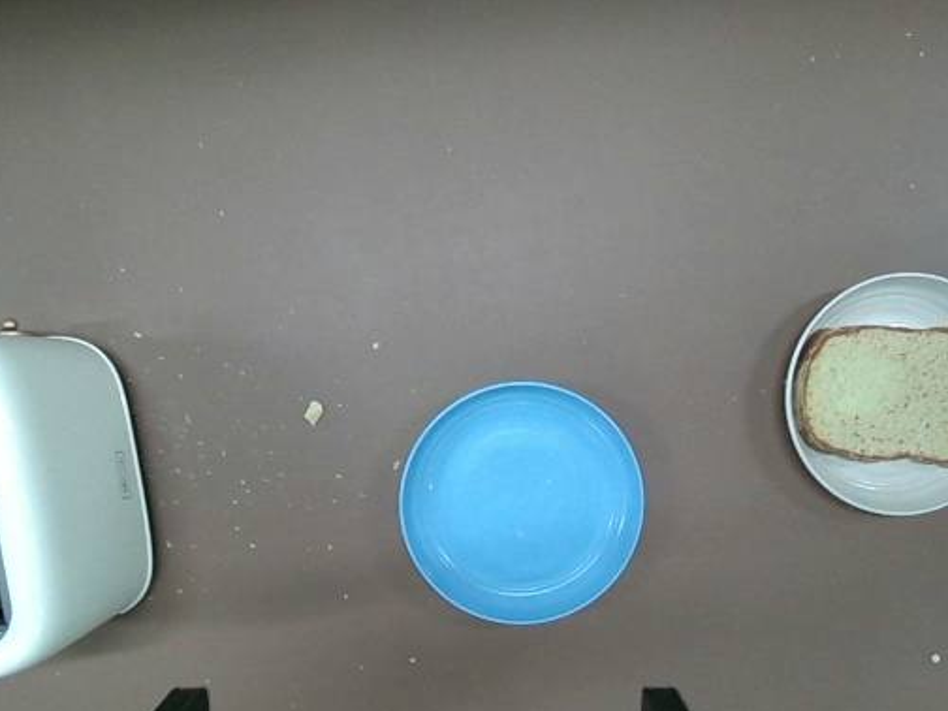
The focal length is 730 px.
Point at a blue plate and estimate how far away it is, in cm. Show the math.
Location: (520, 508)
Opposite edges: (399, 503), (642, 503)
Size in the image = 642 - 399 = 243 px
Real size: about 19.9 cm
Depth = focal length * real size / size in the image = 730 * 19.9 / 243 = 59.8 cm
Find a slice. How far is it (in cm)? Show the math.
Location: (879, 392)
Opposite edges: (877, 458), (887, 327)
Size in the image = sqrt((887 - 877)^2 + (458 - 327)^2) = 131 px
Real size: about 10.8 cm
Depth = focal length * real size / size in the image = 730 * 10.8 / 131 = 60.2 cm
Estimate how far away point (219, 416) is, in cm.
60.5
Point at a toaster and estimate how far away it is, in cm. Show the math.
Location: (10, 427)
Opposite edges: (2, 328), (15, 670)
Size in the image = sqrt((15 - 2)^2 + (670 - 328)^2) = 342 px
Real size: about 22.4 cm
Depth = focal length * real size / size in the image = 730 * 22.4 / 342 = 47.8 cm
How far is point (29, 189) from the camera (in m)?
0.589
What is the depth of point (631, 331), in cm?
60.9
